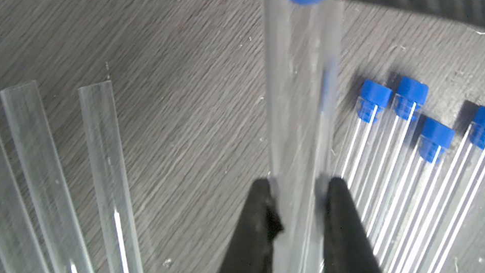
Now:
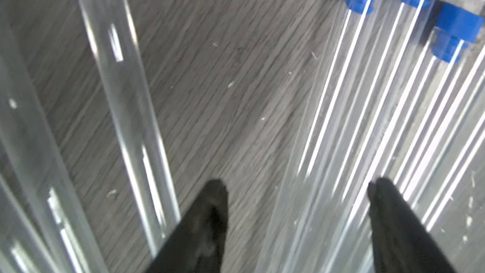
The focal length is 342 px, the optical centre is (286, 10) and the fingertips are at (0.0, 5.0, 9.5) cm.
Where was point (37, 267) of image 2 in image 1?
out of view
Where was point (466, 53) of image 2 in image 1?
[443, 156]
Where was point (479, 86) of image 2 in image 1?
[455, 183]
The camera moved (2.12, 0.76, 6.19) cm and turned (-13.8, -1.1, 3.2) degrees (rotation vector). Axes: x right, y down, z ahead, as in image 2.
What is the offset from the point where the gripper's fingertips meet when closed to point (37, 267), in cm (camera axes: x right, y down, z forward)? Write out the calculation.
Same point in image 1: out of view, so can't triangulate
Depth by eye ≈ 15.1 cm
Right of the camera ≈ -11.1 cm
Down from the camera ≈ 10.7 cm
From the fingertips = (right, down, depth) - fingertips = (-11.1, 10.7, 15.1) - (0.0, 5.0, 9.5) = (-11.1, 5.7, 5.6) cm
Between the fingers? no
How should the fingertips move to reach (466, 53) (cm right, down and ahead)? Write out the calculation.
Same point in image 1: (443, 156)
Lens distortion: small
With the camera's turn undone = (443, 156) rotated by (13.8, 1.1, -3.2) degrees = (446, 59)
Shift in x = 446 - 466 = -20 px
Pixels from centre = 446 - 286 = 160 px
Depth = (focal length · move right - pixels from centre · move ahead) / shift = (342 · 2.12 - 160 · 6.19) / (-20) = (725.04 - 990.4) / (-20) = -265.36 / (-20) = 13.3 cm
Right of the camera = (x - centre x) · depth / focal length = (466 - 286) · 13.3 / 342 = 7.0 cm
Down from the camera = (y - centre y) · depth / focal length = (53 - 10) · 13.3 / 342 = 1.7 cm
From the fingertips = (right, down, depth) - fingertips = (7.0, 1.7, 13.3) - (0.0, 5.0, 9.5) = (7.0, -3.3, 3.8) cm
Between the fingers? no
